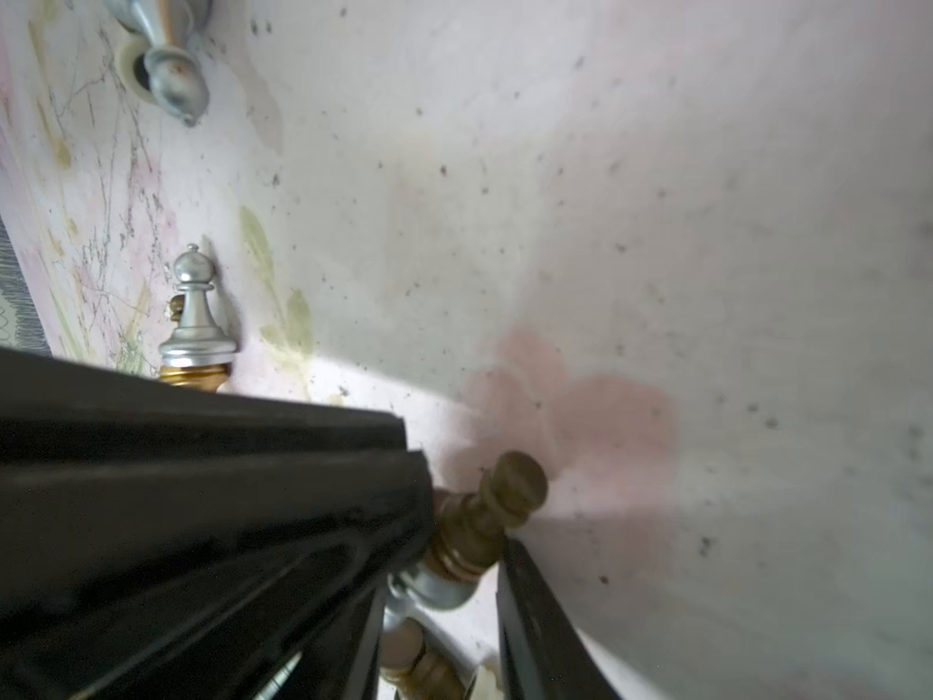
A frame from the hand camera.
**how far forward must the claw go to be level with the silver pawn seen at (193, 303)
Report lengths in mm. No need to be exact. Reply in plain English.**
Roughly 74mm.

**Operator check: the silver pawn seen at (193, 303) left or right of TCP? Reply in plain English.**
Left, no doubt.

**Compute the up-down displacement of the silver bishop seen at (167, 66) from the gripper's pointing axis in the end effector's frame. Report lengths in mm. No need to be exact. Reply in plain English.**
Roughly 102mm up.

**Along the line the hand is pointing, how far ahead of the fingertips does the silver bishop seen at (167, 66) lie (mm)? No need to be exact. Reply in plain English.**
About 52mm, forward only.

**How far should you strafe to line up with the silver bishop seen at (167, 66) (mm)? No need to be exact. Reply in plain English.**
That's 68mm to the left.

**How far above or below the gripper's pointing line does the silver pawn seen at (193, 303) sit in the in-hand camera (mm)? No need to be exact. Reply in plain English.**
Just 34mm up.

